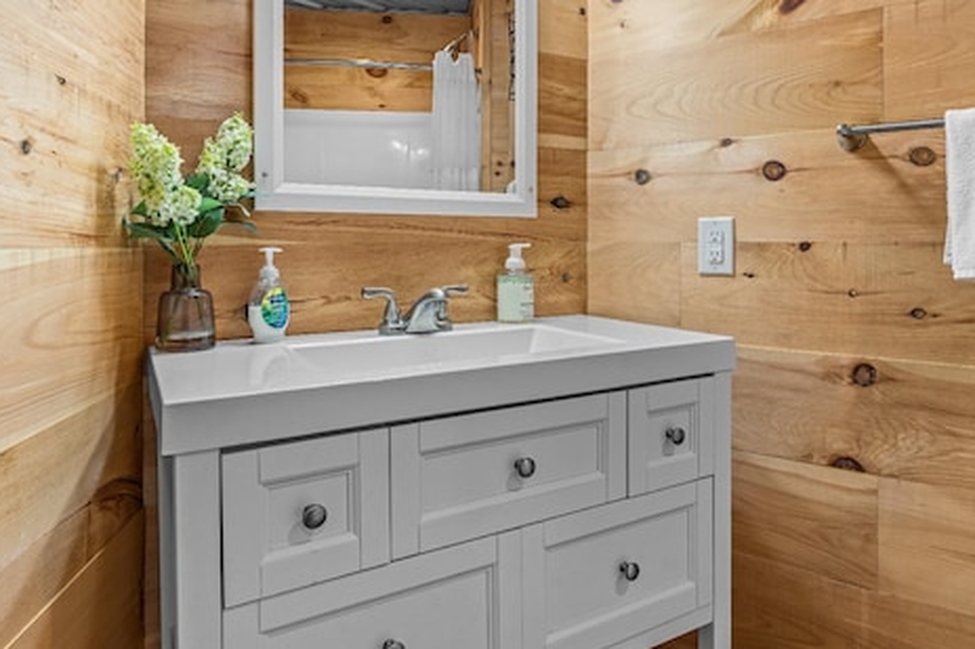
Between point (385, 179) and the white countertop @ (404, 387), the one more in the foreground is the white countertop @ (404, 387).
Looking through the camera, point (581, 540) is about 5.4 feet away.
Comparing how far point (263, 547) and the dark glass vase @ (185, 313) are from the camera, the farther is the dark glass vase @ (185, 313).
